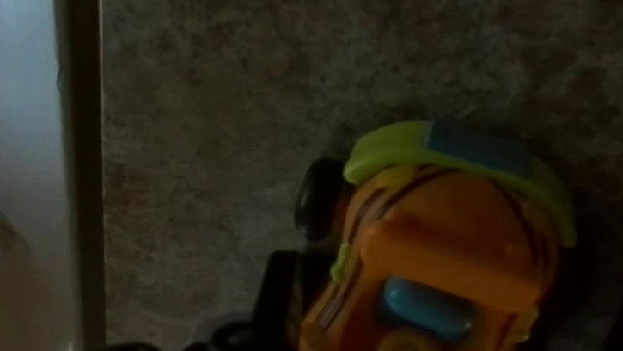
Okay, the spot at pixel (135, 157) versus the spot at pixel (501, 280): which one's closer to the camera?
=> spot at pixel (501, 280)
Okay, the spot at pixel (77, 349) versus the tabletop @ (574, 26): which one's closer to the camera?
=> tabletop @ (574, 26)
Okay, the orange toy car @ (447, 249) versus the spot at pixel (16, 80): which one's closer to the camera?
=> orange toy car @ (447, 249)
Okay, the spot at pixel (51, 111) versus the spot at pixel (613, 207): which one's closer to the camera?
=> spot at pixel (613, 207)
